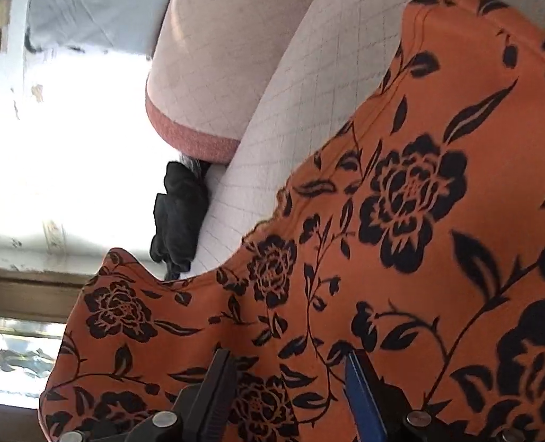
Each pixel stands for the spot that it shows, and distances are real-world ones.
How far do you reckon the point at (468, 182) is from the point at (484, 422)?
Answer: Estimated: 9.6 centimetres.
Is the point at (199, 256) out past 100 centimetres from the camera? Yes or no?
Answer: No
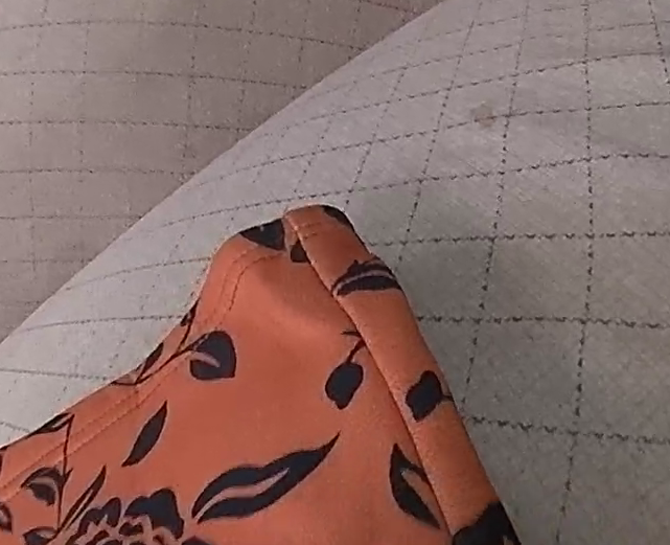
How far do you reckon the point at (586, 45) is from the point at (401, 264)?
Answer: Estimated: 14.3 centimetres.
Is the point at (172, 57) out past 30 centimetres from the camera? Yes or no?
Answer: Yes
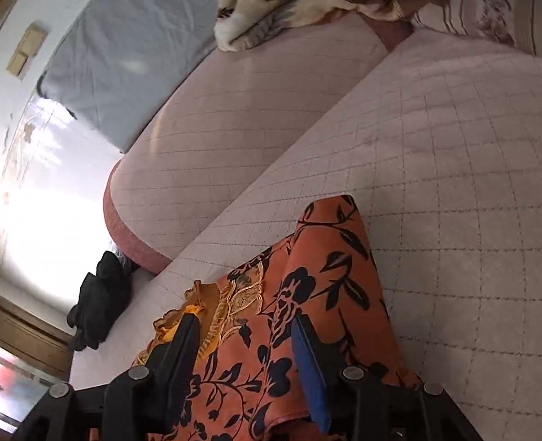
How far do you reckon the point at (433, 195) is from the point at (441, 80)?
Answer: Estimated: 17.4 centimetres.
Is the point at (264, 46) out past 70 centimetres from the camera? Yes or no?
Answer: No
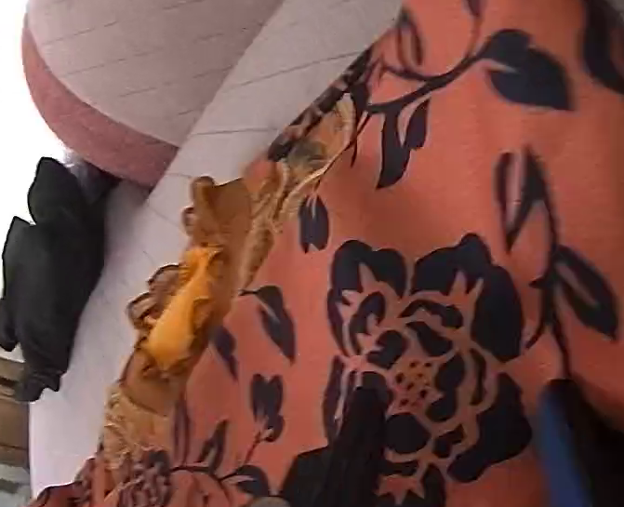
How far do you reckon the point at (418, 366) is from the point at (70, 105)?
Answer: Estimated: 46.1 centimetres.
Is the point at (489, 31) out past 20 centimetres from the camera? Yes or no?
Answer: No
